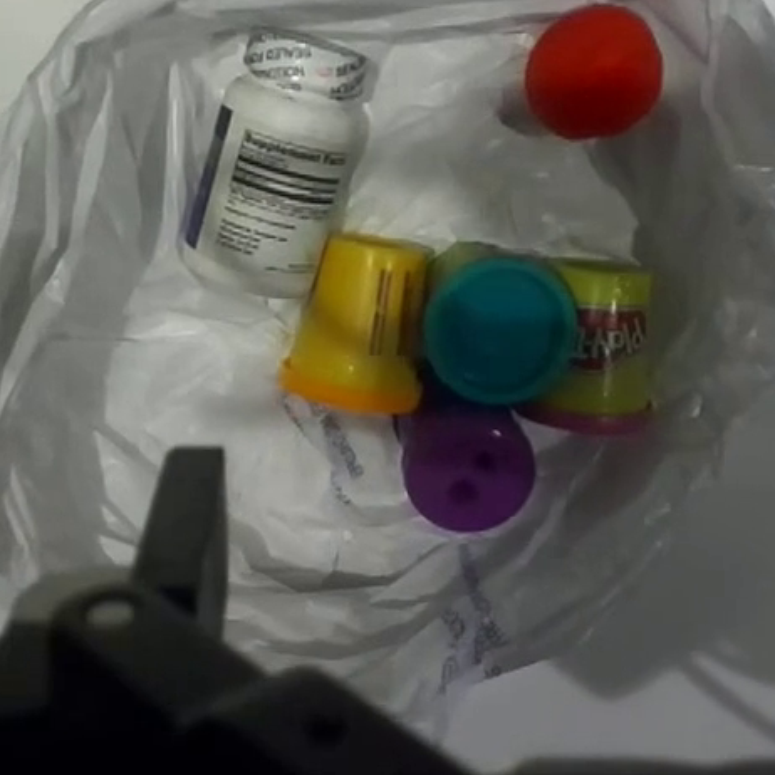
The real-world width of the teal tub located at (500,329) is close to 5.3 centimetres.
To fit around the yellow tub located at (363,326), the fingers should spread 4.0 centimetres.
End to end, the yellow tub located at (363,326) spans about 6.0 centimetres.
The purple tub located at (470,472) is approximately 4.6 centimetres in width.
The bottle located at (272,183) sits 39.3 centimetres from the camera.
